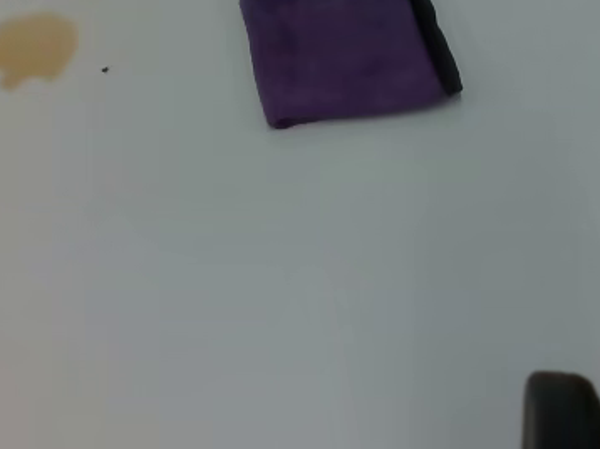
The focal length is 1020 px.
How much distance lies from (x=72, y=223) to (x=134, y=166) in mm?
45

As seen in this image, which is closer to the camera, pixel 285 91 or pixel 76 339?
pixel 76 339

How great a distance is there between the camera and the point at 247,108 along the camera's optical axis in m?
0.57

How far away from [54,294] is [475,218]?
0.22m

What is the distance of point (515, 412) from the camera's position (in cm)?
48.2

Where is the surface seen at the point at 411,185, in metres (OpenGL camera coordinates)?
(0.060, 0.021, -0.544)

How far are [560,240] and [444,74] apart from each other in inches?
4.59

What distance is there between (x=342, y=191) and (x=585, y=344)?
0.15m

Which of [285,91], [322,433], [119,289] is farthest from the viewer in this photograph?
[285,91]

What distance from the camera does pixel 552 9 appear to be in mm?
596

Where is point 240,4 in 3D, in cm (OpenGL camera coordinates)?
(-3.6, 13.2, -60.5)

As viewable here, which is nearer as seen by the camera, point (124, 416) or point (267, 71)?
point (124, 416)

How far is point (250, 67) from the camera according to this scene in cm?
58.6

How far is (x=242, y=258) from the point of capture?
528 millimetres

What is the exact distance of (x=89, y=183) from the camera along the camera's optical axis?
554 mm

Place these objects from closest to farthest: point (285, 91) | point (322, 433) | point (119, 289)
point (322, 433), point (119, 289), point (285, 91)

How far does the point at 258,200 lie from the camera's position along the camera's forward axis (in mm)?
544

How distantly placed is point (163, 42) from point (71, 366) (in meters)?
0.20

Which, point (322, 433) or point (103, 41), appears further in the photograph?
point (103, 41)

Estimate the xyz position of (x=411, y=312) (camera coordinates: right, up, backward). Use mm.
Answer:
(55, -44, -508)

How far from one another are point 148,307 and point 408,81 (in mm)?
190

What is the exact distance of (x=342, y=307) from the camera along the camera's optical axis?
512mm

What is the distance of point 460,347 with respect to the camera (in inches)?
19.61
